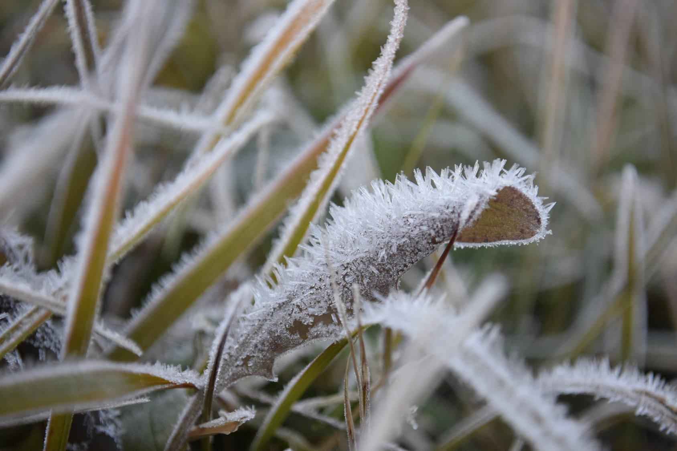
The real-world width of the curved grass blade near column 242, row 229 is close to 0.2 inches.
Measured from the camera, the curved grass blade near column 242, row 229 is 3.6 inches away.
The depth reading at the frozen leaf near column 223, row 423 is 2.9 inches.
